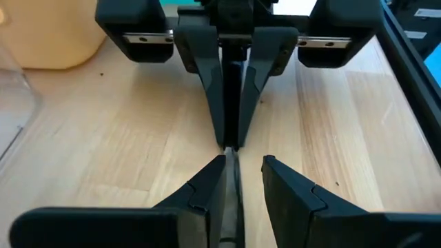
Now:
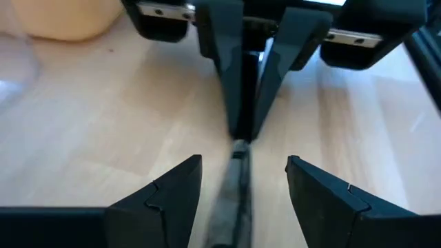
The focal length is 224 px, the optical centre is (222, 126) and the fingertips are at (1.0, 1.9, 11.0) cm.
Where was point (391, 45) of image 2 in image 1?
[358, 44]
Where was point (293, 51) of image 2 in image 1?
[267, 64]
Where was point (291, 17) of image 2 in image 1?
[260, 35]
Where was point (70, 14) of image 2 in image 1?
[60, 47]
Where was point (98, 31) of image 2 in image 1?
[87, 56]
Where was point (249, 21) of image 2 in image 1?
[227, 39]
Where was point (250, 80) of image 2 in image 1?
[234, 91]
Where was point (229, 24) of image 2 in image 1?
[206, 48]
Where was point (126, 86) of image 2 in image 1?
[121, 108]
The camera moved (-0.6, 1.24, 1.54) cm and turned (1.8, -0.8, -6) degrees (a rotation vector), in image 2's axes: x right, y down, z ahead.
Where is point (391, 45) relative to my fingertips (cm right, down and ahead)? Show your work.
In image 1: (358, 44)
Lens distortion: small
Without the rotation = (358, 44) rotated by (-1.8, 0.8, 6) degrees = (368, 66)
Shift in x = 368 - 391 = -23 px
Pixels from centre = 368 - 222 = 146 px
Depth = (focal length · move right - pixels from centre · move ahead) / shift = (224 · (-0.6) - 146 · 1.54) / (-23) = (-134.4 - 224.84) / (-23) = -359.24 / (-23) = 15.6 cm
Right of the camera = (x - centre x) · depth / focal length = (391 - 222) · 15.6 / 224 = 11.8 cm
Down from the camera = (y - centre y) · depth / focal length = (45 - 126) · 15.6 / 224 = -5.6 cm
From the fingertips = (right, down, depth) - fingertips = (11.8, -5.6, 15.6) - (1.0, 1.9, 11.0) = (10.8, -7.5, 4.6) cm
Between the fingers? no
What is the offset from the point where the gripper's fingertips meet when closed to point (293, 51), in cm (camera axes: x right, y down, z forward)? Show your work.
In image 1: (267, 64)
Lens distortion: small
Without the rotation = (267, 64) rotated by (-1.8, 0.8, 6) degrees = (276, 76)
Shift in y = 76 - 51 = 25 px
Pixels from centre = 76 - 126 = -50 px
Depth = (focal length · move down - pixels from centre · move ahead) / shift = (224 · 1.24 - (-50) · 1.54) / 25 = (277.76 - (-77)) / 25 = 354.76 / 25 = 14.2 cm
Right of the camera = (x - centre x) · depth / focal length = (293 - 222) · 14.2 / 224 = 4.5 cm
Down from the camera = (y - centre y) · depth / focal length = (51 - 126) · 14.2 / 224 = -4.8 cm
From the fingertips = (right, down, depth) - fingertips = (4.5, -4.8, 14.2) - (1.0, 1.9, 11.0) = (3.5, -6.7, 3.2) cm
Between the fingers? no
